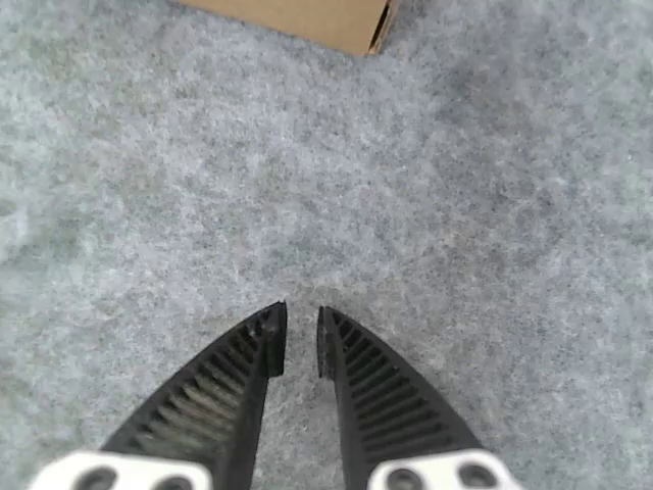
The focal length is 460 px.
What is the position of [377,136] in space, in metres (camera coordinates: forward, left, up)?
(0.145, -0.013, 0.035)

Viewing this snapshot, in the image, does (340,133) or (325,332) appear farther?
(340,133)

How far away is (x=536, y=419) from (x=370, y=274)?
6.8 cm

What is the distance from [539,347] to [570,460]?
0.118 ft

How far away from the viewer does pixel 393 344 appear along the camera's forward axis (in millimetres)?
140

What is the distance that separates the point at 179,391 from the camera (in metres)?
0.095

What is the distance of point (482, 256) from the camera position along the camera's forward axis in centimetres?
14.5

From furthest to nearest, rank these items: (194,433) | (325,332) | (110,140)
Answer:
(110,140) > (325,332) > (194,433)

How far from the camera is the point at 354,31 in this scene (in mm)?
135

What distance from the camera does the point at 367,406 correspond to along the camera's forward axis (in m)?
0.093

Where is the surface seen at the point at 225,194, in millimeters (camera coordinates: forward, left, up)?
(139, 33, 15)

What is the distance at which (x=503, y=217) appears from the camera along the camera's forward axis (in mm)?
146

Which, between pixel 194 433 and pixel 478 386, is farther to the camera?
pixel 478 386

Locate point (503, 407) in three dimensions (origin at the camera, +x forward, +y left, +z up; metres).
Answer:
(0.142, -0.051, -0.050)

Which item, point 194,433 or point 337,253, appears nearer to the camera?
point 194,433

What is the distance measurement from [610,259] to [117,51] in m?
0.168

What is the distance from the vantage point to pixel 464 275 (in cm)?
14.3

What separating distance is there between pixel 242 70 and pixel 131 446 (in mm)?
110

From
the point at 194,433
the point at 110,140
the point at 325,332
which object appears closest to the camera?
the point at 194,433

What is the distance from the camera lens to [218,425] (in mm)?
86

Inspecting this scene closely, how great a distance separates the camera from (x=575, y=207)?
0.489 ft

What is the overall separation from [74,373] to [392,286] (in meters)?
0.095

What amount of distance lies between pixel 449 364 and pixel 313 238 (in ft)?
0.186
